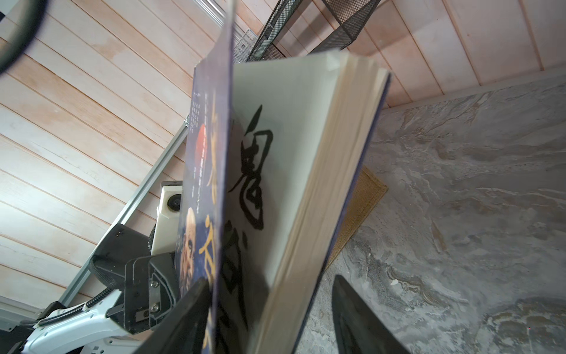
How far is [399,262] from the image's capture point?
33.4cm

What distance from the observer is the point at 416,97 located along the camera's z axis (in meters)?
0.520

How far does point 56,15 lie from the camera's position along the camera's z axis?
53.6 centimetres

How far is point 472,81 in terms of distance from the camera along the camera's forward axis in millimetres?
414

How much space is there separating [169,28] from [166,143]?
13.38 inches

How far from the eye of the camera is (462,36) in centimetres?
37.3

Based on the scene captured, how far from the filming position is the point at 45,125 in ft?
1.816

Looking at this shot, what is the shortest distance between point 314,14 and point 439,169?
45.3 cm

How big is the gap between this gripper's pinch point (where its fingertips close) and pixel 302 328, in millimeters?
20

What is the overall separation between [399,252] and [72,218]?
859 mm

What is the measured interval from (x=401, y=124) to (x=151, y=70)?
2.438 ft

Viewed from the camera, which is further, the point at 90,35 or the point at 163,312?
the point at 90,35

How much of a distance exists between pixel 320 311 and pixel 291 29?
69.9 centimetres

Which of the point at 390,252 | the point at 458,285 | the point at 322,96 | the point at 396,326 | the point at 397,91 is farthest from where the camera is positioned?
the point at 397,91

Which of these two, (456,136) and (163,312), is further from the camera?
(456,136)

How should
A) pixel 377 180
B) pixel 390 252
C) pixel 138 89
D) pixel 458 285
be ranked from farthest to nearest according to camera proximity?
pixel 138 89 → pixel 377 180 → pixel 390 252 → pixel 458 285

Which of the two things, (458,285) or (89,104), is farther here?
(89,104)

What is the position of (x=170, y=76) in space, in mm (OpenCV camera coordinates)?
(-331, -297, 646)

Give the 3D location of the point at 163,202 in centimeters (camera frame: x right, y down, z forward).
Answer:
(-11.5, 2.8, 21.0)

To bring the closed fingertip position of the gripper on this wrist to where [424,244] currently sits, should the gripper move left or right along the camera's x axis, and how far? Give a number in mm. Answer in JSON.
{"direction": "right", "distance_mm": 246}

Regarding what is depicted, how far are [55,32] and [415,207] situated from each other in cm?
96.8

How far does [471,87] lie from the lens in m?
0.421

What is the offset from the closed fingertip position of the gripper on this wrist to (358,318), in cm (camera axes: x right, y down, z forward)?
(3.0, -0.4, -2.6)

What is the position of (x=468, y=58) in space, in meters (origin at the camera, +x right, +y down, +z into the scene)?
(0.391, -0.214, 0.392)

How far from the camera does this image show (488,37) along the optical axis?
35.1 centimetres

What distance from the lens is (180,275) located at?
16.2cm

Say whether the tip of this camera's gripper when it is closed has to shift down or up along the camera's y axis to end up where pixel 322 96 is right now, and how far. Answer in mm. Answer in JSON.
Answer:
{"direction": "up", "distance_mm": 74}
